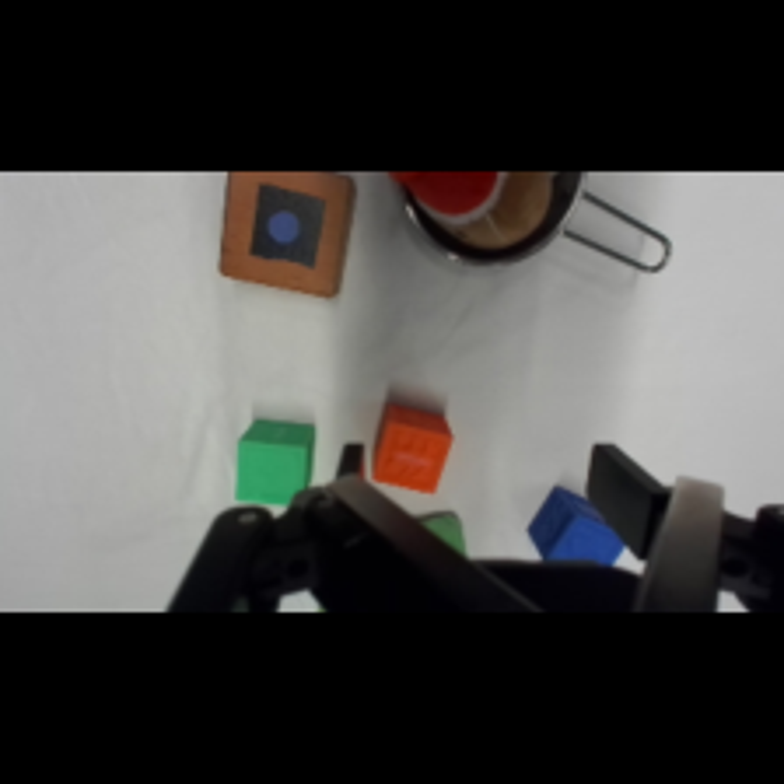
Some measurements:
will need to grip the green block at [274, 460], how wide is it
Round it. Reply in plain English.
It measures about 6 cm.
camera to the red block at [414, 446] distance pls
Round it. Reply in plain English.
Estimated at 34 cm.
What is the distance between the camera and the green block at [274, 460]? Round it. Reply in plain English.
I'd say 35 cm.
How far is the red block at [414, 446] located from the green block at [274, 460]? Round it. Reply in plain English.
Around 12 cm, point to point.
